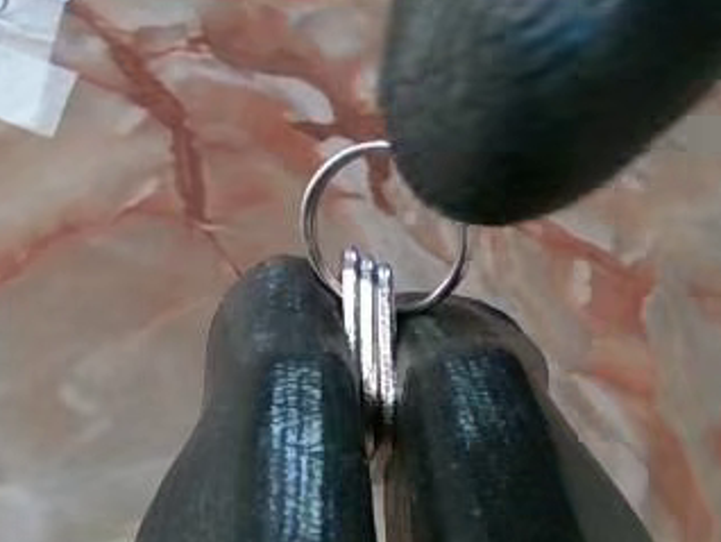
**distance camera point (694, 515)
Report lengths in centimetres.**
Around 34.6 cm

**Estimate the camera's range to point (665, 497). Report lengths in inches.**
Around 13.5 in

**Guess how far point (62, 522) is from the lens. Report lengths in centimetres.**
Around 24.9 cm

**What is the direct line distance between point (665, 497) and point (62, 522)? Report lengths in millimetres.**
Around 218 mm

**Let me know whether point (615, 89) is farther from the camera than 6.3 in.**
No

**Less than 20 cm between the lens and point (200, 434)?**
Yes

